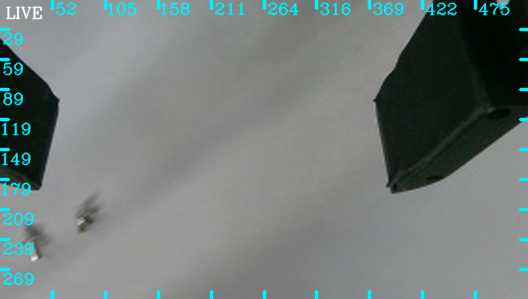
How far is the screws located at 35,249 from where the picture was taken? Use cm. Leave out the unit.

18.8

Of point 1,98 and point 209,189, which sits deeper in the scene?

point 209,189

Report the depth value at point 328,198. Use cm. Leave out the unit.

18.5

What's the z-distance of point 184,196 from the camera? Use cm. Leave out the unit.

18.1

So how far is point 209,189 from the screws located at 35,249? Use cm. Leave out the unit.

9.3

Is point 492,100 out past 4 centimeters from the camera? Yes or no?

Yes.

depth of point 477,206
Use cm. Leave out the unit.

19.1

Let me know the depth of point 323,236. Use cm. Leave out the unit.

19.4

